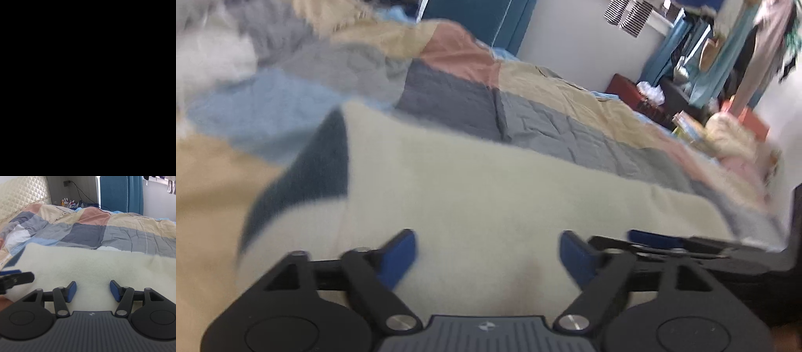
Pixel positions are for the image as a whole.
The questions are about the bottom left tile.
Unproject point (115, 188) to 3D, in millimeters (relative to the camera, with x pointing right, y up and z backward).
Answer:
(319, 894, -904)

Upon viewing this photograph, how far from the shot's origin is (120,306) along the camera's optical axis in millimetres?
65

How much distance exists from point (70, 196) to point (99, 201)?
0.43 meters

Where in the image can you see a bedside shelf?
[91, 205]

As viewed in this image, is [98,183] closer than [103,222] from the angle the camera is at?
No

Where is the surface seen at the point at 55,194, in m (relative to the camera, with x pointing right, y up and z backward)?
(-0.412, 0.845, -0.963)

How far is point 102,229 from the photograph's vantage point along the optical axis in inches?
16.87

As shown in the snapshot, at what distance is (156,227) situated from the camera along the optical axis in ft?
1.24

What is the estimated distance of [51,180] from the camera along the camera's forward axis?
825mm

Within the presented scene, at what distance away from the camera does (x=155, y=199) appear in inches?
49.98

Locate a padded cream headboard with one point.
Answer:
[9,193]

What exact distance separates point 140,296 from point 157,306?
2.9cm

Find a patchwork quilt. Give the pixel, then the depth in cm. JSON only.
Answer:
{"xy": [85, 233], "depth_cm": 42.8}

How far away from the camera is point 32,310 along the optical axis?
0.05m

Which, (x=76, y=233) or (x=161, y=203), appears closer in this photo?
(x=76, y=233)

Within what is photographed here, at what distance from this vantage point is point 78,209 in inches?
27.10

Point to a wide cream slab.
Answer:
(91, 264)

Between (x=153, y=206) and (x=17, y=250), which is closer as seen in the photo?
(x=17, y=250)

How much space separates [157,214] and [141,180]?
2.417 feet

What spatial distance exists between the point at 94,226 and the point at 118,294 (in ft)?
1.36

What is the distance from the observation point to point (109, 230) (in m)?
0.42
